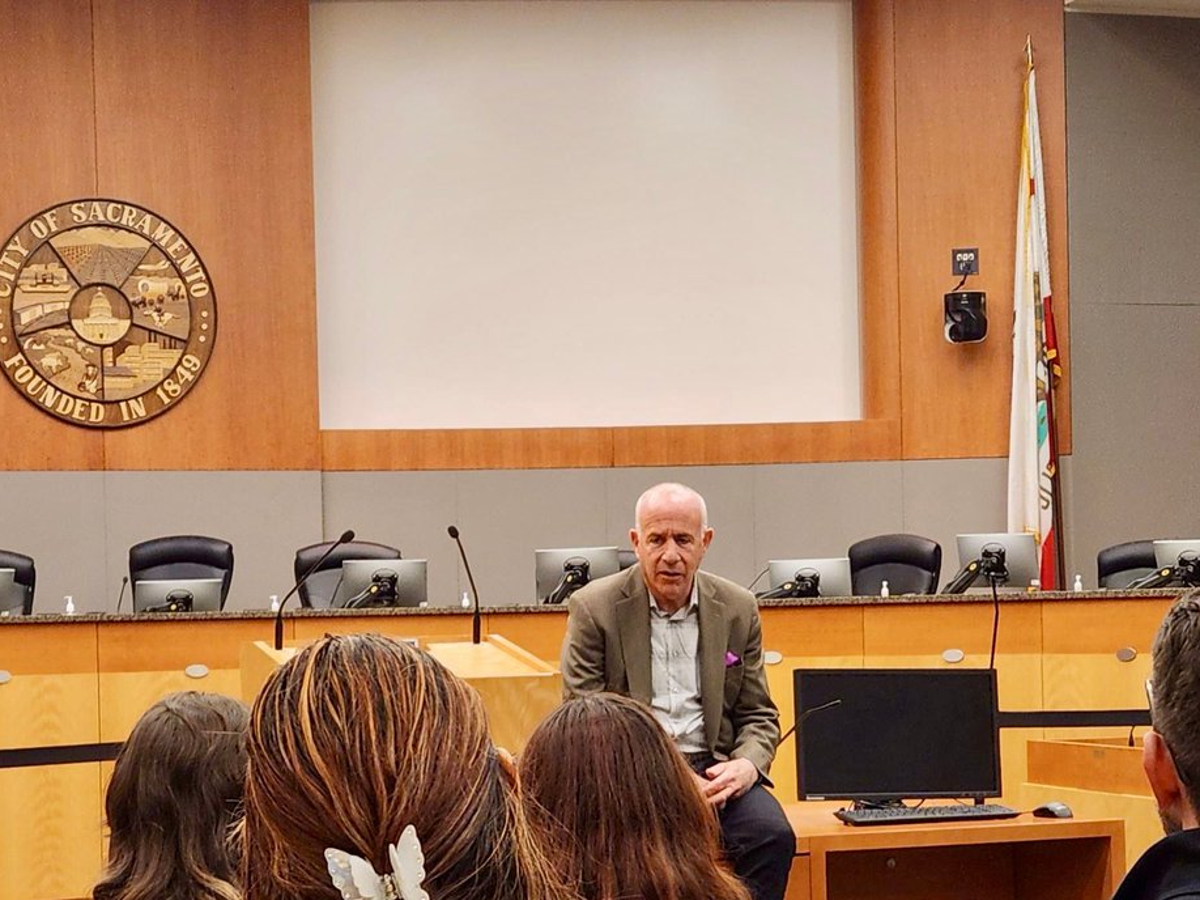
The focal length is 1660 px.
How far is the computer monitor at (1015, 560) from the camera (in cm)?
720.7
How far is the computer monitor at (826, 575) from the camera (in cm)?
689.8
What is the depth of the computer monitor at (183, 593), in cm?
660.5
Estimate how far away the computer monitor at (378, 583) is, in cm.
657.8
